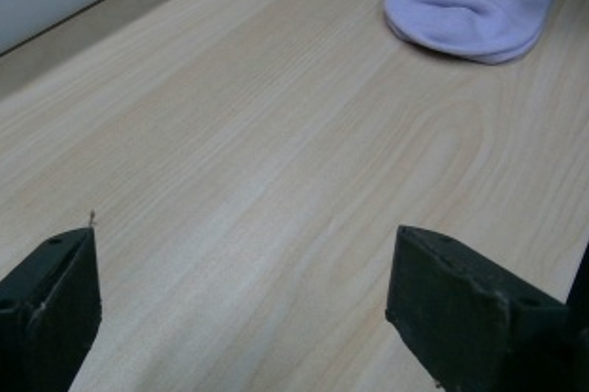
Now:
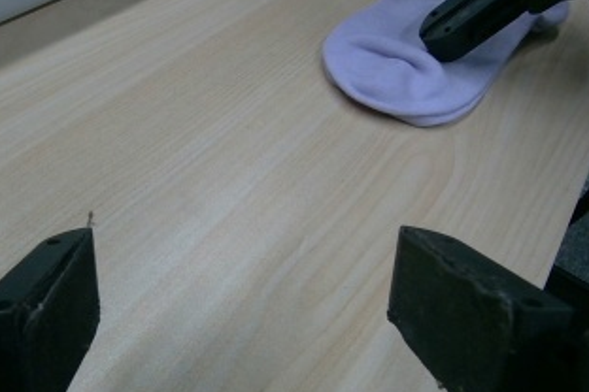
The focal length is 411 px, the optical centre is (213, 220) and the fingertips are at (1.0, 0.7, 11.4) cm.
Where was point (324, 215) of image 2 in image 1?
[353, 193]
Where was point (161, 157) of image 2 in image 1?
[190, 149]
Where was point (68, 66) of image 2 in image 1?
[97, 72]
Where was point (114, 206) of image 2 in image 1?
[149, 197]
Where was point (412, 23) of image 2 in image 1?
out of view
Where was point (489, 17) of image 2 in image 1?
out of view
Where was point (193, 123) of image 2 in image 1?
[219, 115]
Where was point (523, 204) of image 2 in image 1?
[558, 171]
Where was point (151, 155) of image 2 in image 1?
[181, 148]
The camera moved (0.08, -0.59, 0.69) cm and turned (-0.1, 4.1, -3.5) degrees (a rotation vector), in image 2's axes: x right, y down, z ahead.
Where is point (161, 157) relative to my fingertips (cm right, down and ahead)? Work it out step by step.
Same point in image 1: (190, 149)
Lens distortion: small
Without the rotation = (190, 149) rotated by (0.1, -4.1, 3.5) degrees = (165, 146)
Parallax in y = 146 - 157 = -11 px
Pixels from centre = 146 - 220 = -74 px
Depth = (focal length · move down - pixels from centre · move ahead) / parallax = (411 · (-0.59) - (-74) · 0.69) / (-11) = (-242.49 - (-51.06)) / (-11) = -191.43 / (-11) = 17.4 cm
Right of the camera = (x - centre x) · depth / focal length = (161 - 213) · 17.4 / 411 = -2.2 cm
Down from the camera = (y - centre y) · depth / focal length = (157 - 220) · 17.4 / 411 = -2.7 cm
From the fingertips = (right, down, depth) - fingertips = (-2.2, -2.7, 17.4) - (1.0, 0.7, 11.4) = (-3.2, -3.4, 6.0) cm
Between the fingers? no
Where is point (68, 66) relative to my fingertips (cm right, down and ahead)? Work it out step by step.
Same point in image 1: (97, 72)
Lens distortion: small
Without the rotation = (97, 72) rotated by (0.1, -4.1, 3.5) degrees = (74, 60)
Parallax in x = 74 - 68 = 6 px, too small to triangulate
Estimated depth ≈ 20.1 cm
Right of the camera = (x - centre x) · depth / focal length = (68 - 213) · 20.1 / 411 = -7.1 cm
Down from the camera = (y - centre y) · depth / focal length = (66 - 220) · 20.1 / 411 = -7.5 cm
From the fingertips = (right, down, depth) - fingertips = (-7.1, -7.5, 20.1) - (1.0, 0.7, 11.4) = (-8.1, -8.2, 8.7) cm
Between the fingers? no
